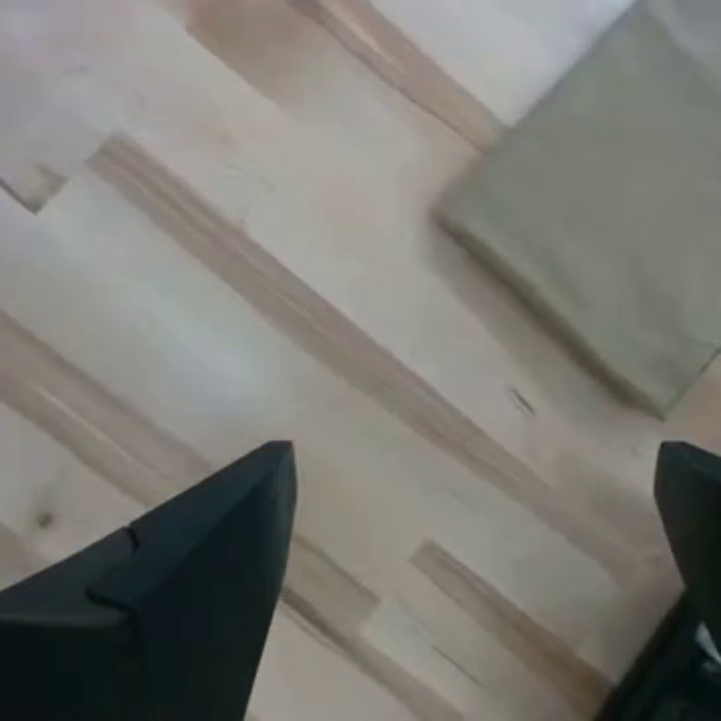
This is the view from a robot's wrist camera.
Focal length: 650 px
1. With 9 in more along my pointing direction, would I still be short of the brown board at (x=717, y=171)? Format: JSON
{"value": false}
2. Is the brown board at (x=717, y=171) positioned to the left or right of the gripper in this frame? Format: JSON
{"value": "right"}
